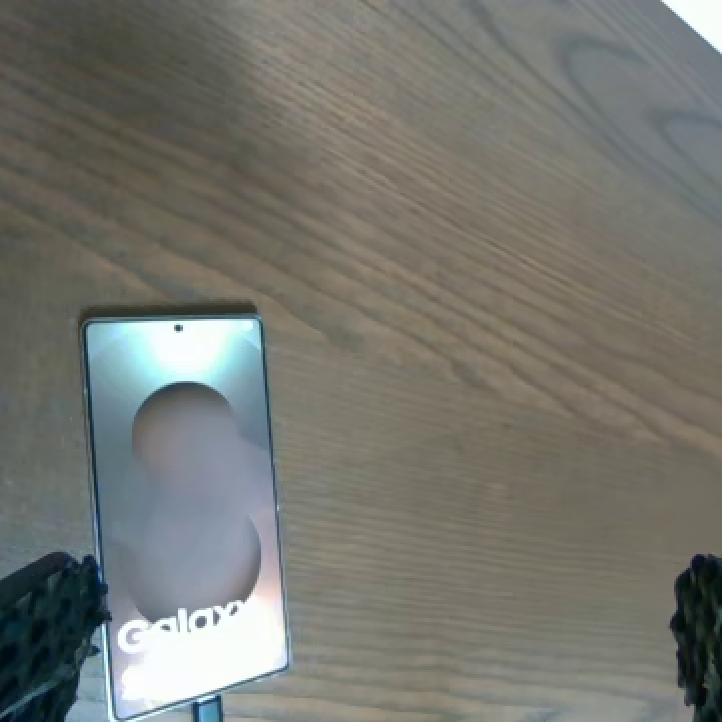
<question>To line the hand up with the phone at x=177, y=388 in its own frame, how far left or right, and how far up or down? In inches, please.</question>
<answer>left 3.6, down 2.4</answer>
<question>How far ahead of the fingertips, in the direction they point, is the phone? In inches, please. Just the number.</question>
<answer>6.9</answer>
